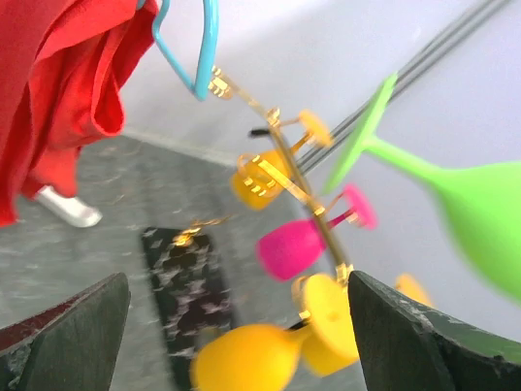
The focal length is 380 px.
In the gripper's forward direction, the gap from the tips to the red cloth at (26, 75) measures 18.4 cm.
Measured sideways from the fingers, the position of the red cloth at (26, 75) is 15.4 cm to the left.
